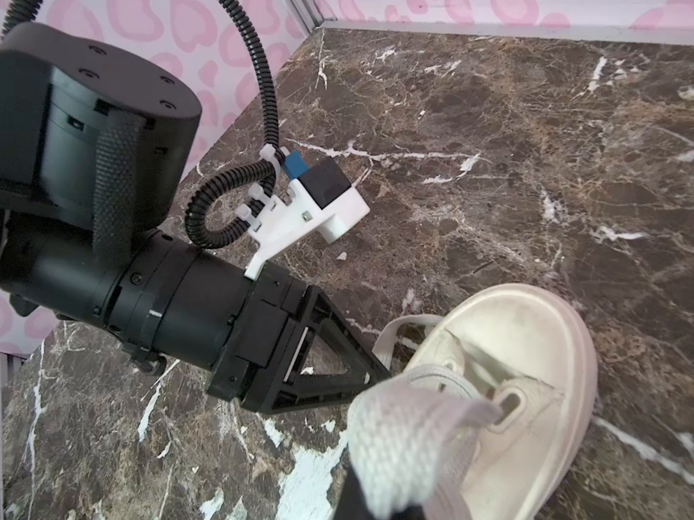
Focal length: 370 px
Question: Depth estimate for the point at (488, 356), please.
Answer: 7.6 in

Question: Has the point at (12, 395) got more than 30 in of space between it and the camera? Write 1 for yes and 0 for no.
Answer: 0

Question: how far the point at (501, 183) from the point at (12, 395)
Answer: 26.4 in

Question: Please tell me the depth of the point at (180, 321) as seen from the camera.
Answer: 7.5 in

